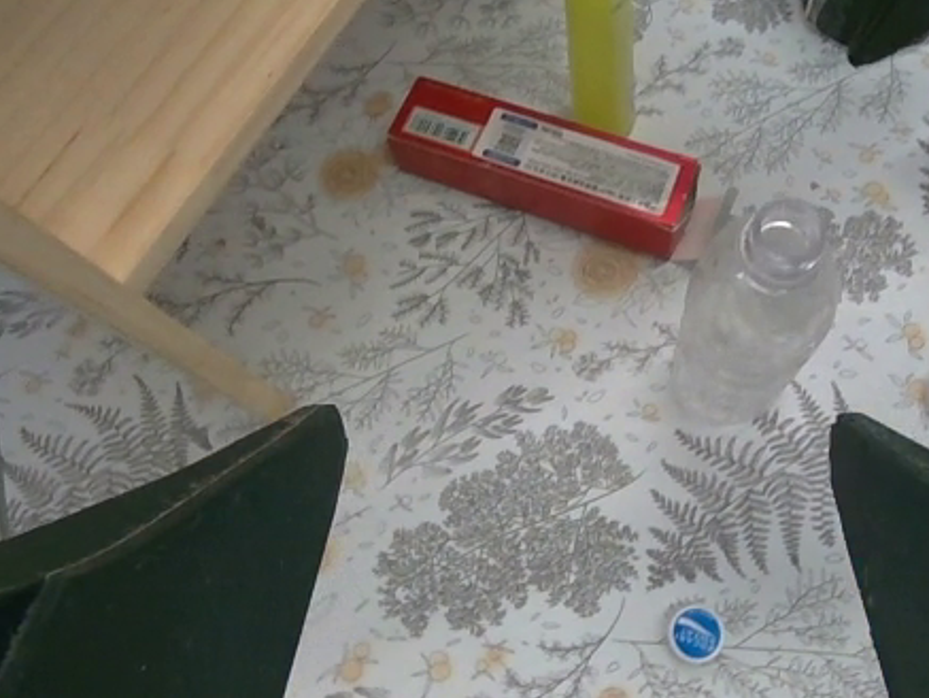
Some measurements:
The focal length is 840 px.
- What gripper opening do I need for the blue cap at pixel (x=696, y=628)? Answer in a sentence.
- The blue cap at pixel (x=696, y=628) is approximately 28 millimetres in width.
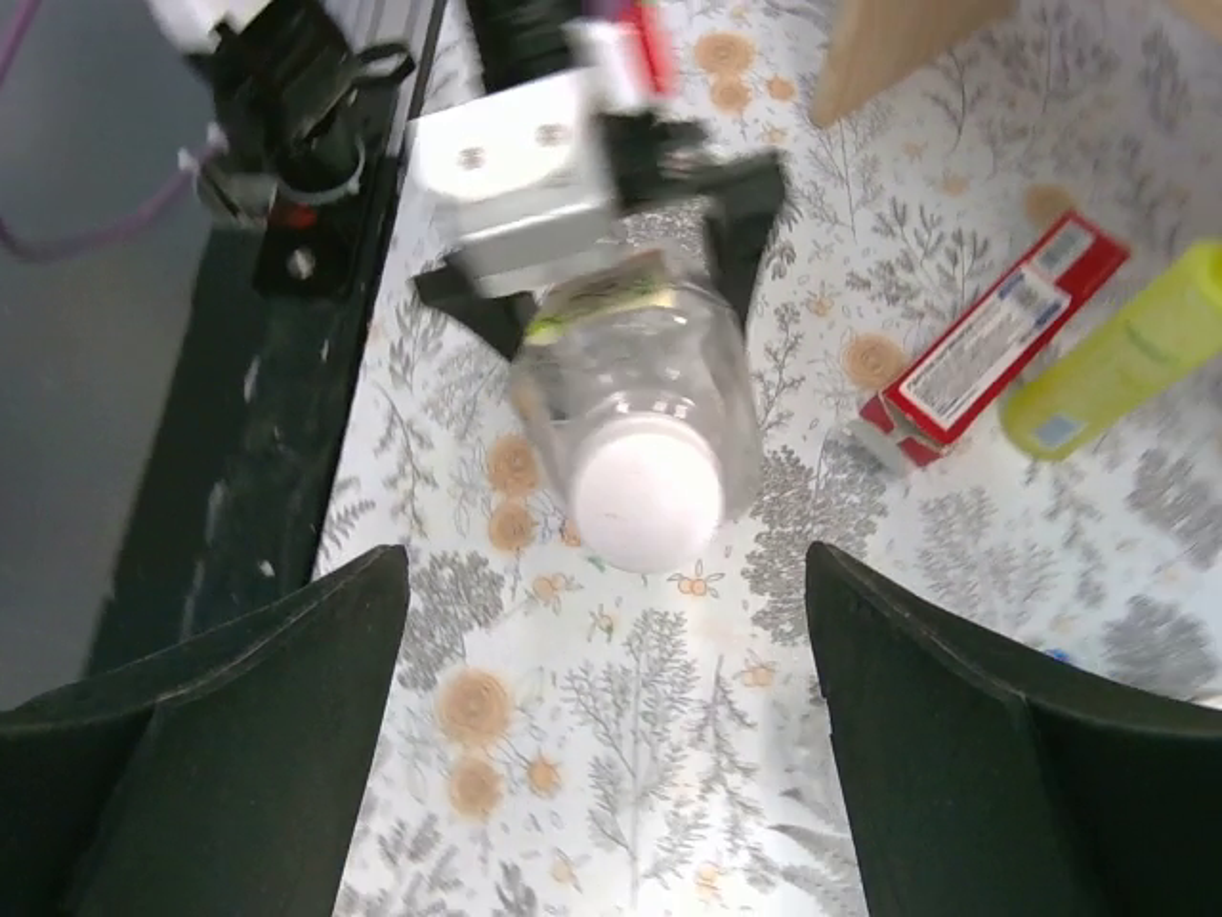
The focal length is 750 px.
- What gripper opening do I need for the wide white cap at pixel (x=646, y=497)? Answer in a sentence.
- The wide white cap at pixel (x=646, y=497) is approximately 38 millimetres in width.
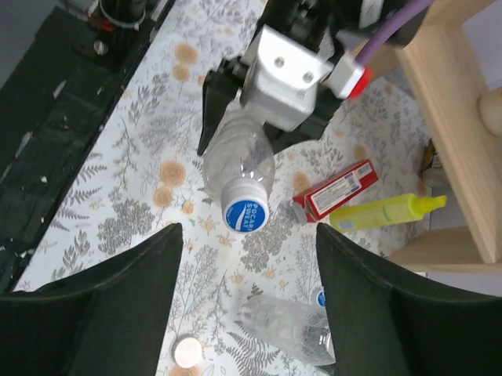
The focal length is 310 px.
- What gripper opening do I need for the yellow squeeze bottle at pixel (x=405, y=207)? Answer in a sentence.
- The yellow squeeze bottle at pixel (x=405, y=207) is approximately 40 millimetres in width.
